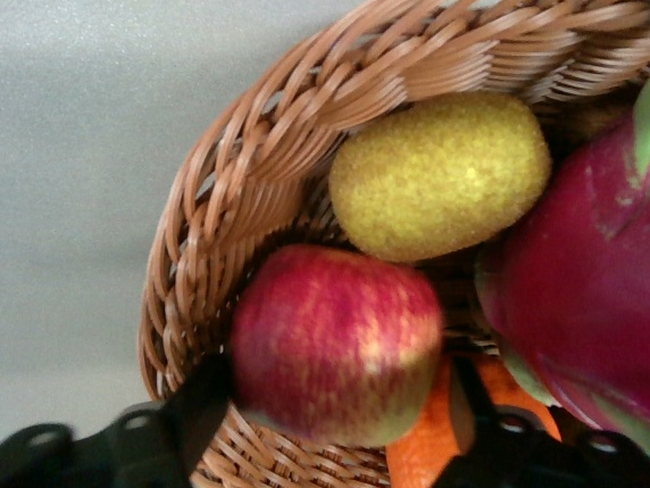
Prompt: Reading across the image the way English is read, which one comes earlier, the red apple or the rough yellow-green fruit near (440, 175)?
Response: the red apple

Prompt: In standard image pixel coordinates, would the check x(the red apple) > x(the rough yellow-green fruit near (440, 175)) pass?
Response: no

Prompt: After mirroring the image left-to-right, which would appear higher, the rough yellow-green fruit near (440, 175) or the red apple?
Response: the rough yellow-green fruit

